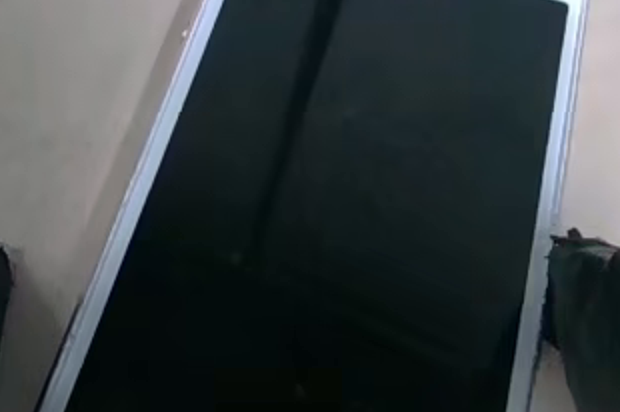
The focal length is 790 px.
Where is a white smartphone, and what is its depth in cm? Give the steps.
Pixel: (327, 269)
Edge pixels: (108, 234), (537, 351)
Span in the image = sqrt((537 - 108)^2 + (351 - 234)^2) = 445 px
Real span ≈ 5.5 cm
Distance = focal length * real span / span in the image = 790 * 5.5 / 445 = 9.8 cm
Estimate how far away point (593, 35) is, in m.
0.12
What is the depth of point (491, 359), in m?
0.10
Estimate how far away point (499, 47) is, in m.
0.12
